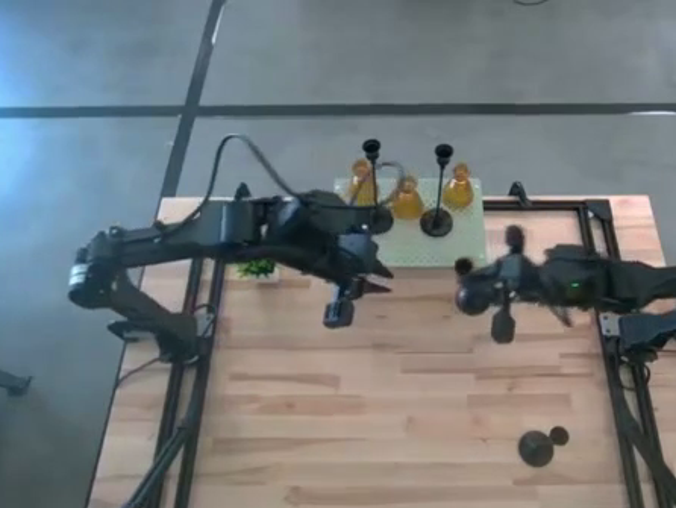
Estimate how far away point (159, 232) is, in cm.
62.1
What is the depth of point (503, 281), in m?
0.721
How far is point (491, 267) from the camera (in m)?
0.791
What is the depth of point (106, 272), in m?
0.636
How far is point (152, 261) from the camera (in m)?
0.634
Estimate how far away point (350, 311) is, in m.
0.677
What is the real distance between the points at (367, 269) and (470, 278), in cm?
23.1
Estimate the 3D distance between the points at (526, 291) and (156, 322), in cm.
61.3
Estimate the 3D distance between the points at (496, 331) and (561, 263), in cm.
14.6
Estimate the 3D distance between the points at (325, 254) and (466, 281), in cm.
26.2
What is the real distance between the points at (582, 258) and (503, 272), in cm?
11.3
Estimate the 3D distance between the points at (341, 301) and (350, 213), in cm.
14.1
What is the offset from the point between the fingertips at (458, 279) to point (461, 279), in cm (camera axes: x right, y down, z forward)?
0.4, 0.0, -1.0
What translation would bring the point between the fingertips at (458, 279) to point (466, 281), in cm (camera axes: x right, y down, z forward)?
1.1, 0.2, -1.5
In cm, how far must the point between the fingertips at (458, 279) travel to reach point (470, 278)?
2.2
